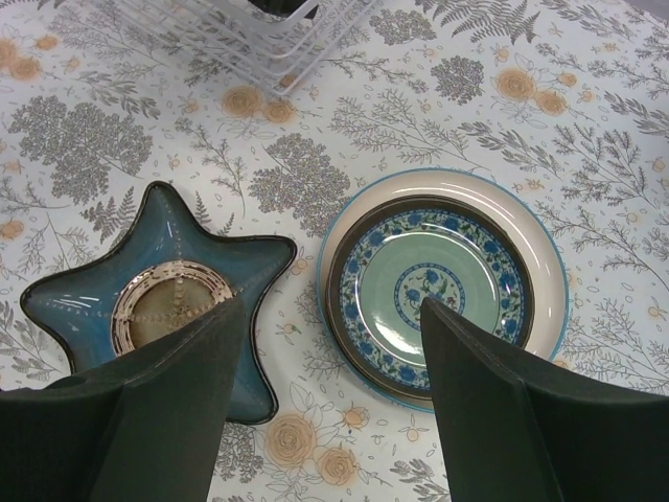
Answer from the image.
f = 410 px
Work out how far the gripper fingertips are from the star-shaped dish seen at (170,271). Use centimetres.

25.1

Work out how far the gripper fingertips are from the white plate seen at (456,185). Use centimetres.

25.4

